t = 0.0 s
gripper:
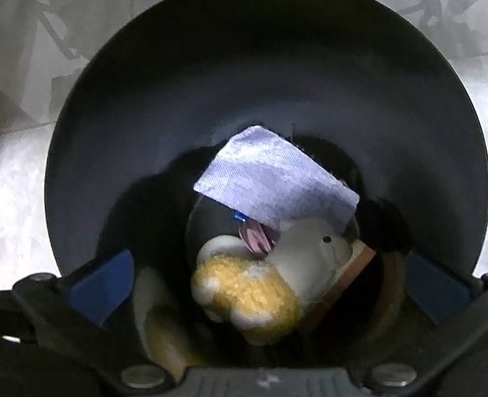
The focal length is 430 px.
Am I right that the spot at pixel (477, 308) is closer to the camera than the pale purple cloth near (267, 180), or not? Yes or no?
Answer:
Yes.
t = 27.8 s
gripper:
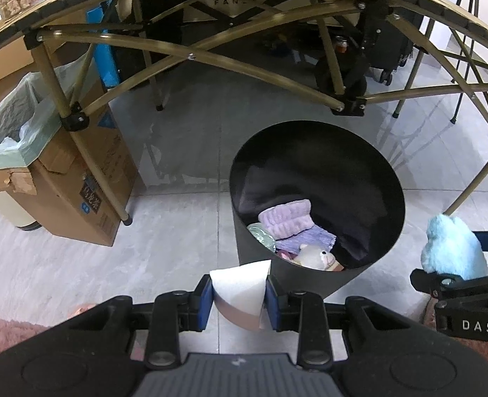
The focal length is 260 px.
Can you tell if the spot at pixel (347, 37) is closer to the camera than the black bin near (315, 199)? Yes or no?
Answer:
No.
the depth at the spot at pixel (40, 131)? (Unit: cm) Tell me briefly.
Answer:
The depth is 28.3 cm.
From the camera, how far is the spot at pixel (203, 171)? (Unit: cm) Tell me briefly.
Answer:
It's about 65.5 cm away.
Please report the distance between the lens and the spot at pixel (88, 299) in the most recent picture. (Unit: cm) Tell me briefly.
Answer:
46.5 cm.
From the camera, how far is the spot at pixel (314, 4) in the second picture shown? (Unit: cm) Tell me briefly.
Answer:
Approximately 21.7 cm.
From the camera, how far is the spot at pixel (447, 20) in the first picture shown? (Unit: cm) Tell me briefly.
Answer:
Close to 50.2 cm.
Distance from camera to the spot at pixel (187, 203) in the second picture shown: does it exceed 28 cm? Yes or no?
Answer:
Yes.
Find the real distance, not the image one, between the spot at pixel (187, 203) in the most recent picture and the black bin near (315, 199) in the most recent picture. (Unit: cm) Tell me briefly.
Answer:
approx 29.2 cm
